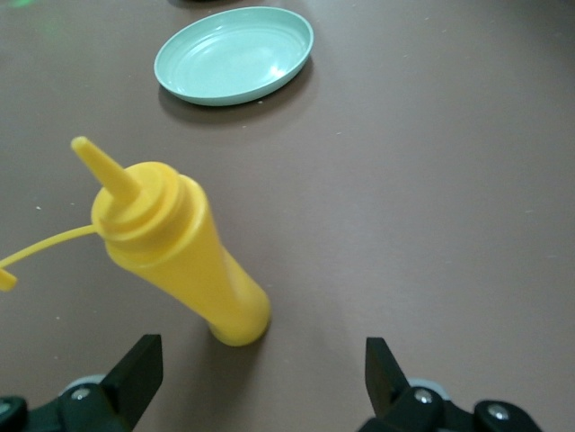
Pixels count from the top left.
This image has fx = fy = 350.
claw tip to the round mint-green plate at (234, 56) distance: 39.6 cm
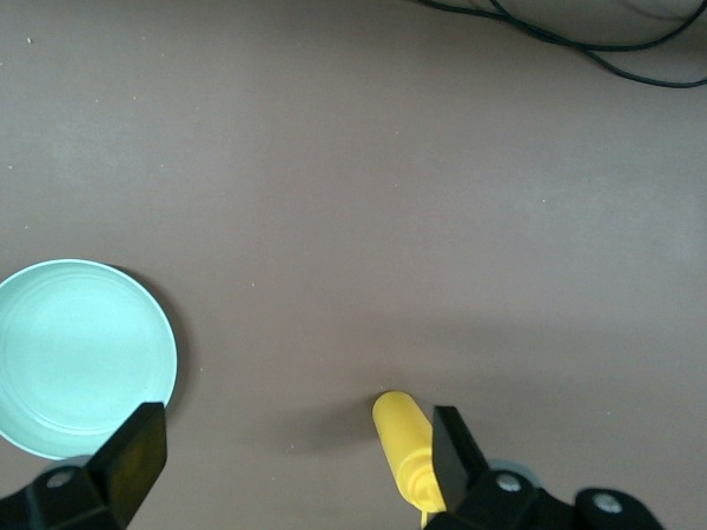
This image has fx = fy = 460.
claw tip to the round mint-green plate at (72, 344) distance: 38.7 cm
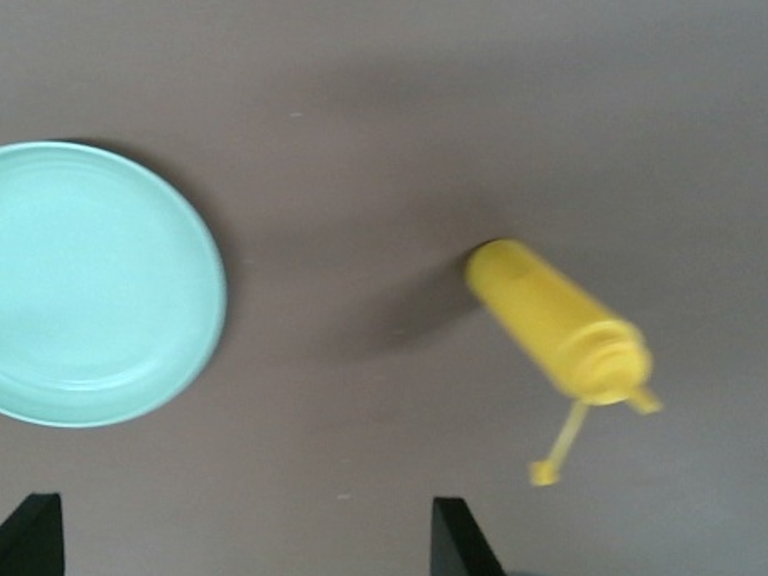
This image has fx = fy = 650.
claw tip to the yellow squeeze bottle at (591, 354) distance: 23.5 cm
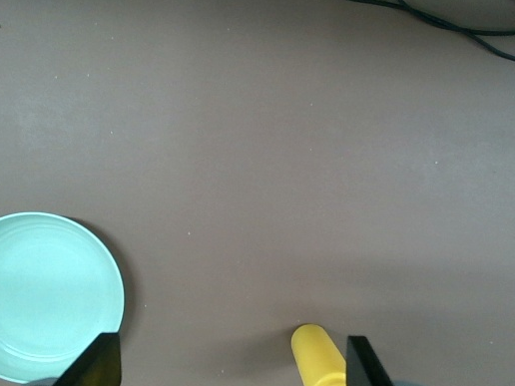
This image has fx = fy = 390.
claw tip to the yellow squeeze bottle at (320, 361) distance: 24.6 cm
